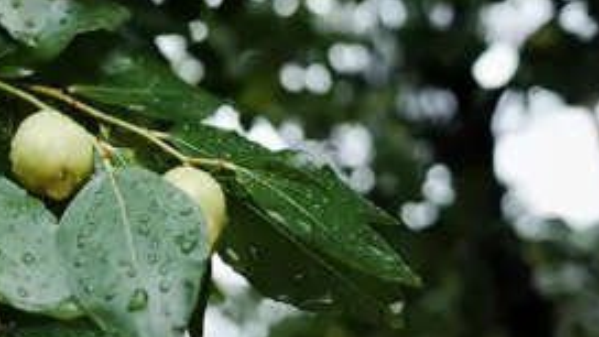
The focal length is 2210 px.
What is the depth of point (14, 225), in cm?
48.6
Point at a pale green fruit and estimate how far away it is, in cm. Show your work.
Position in the image: (51, 155)
Endpoints: (31, 115), (73, 192)
Apparent size = √((73 − 31)² + (192 − 115)²) = 88 px
Physical size ≈ 2.1 cm
Depth = focal length × physical size / apparent size = 2210 × 2.1 / 88 = 52.7 cm
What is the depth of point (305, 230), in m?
0.508
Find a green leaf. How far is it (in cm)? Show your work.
Position in the image: (300, 203)
Endpoints: (177, 126), (417, 280)
Apparent size = √((417 − 177)² + (280 − 126)²) = 285 px
Physical size ≈ 6.7 cm
Depth = focal length × physical size / apparent size = 2210 × 6.7 / 285 = 52.0 cm
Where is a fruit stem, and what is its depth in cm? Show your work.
Position in the image: (109, 120)
Endpoints: (34, 84), (186, 157)
Apparent size = √((186 − 34)² + (157 − 84)²) = 169 px
Physical size ≈ 4.2 cm
Depth = focal length × physical size / apparent size = 2210 × 4.2 / 169 = 54.9 cm
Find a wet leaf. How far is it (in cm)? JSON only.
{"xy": [135, 265], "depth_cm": 47.7}
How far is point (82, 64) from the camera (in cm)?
59.3
